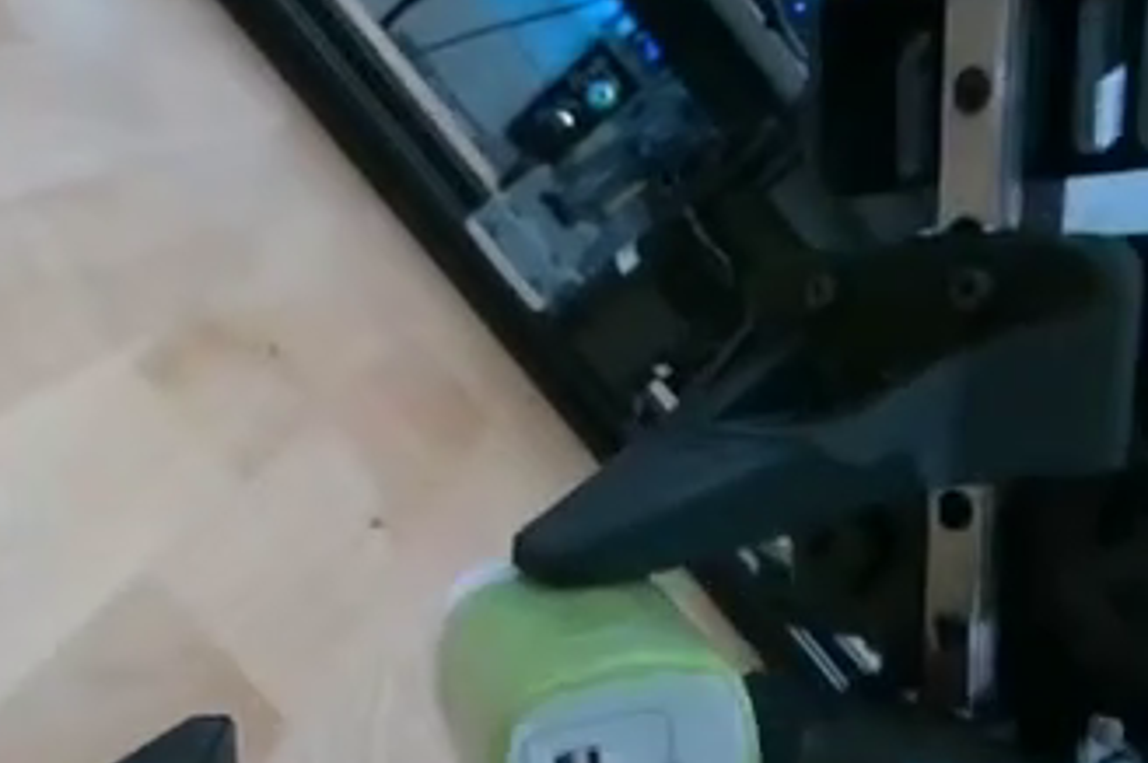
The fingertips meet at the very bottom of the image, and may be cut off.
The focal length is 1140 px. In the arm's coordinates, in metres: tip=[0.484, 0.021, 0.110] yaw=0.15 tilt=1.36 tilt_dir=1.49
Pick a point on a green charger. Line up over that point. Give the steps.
Green charger: pixel (593, 726)
Where the gripper would land: (512, 752)
Error right in the image: about 0.007 m
Error up in the image: about 0.004 m
Image right, in the arm's axes = (cos(yaw), sin(yaw)) = (cos(0.15), sin(0.15)) = (0.989, 0.149)
Image up, in the arm's axes = (-sin(yaw), cos(yaw)) = (-0.149, 0.989)
Move = error right * image right + error up * image up = 0.007 * (0.989, 0.149) + 0.004 * (-0.149, 0.989) = (0.006, 0.005) m
Goal = tip + move = (0.484, 0.021) + (0.006, 0.005) = (0.490, 0.026) m
Length of the move = sqrt(0.006^2 + 0.005^2) = 0.008 m
Already lined up (within 0.02 m)? 0.008 < 0.02, so yes
